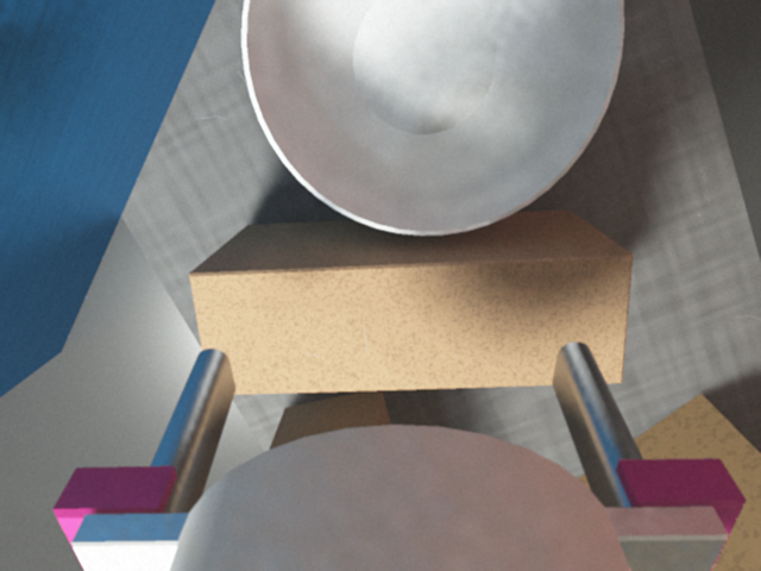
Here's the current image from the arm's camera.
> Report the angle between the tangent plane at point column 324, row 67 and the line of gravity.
44 degrees
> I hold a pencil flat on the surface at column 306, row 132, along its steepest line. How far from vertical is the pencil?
23 degrees
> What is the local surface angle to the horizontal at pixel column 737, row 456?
90 degrees
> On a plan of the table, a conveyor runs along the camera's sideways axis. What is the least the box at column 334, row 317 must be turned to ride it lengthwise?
3 degrees
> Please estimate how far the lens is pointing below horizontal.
71 degrees
